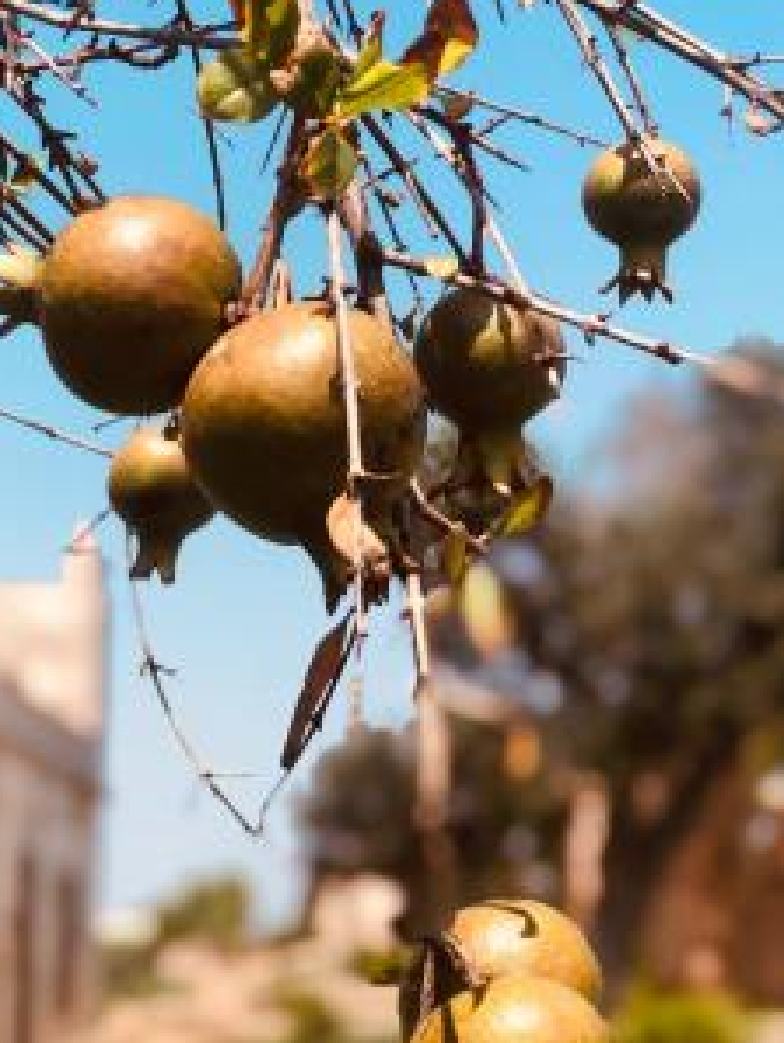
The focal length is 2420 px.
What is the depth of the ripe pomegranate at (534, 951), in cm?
96.5
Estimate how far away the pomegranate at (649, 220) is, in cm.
125.1
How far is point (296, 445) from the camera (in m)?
0.932
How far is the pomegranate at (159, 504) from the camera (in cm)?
120.3
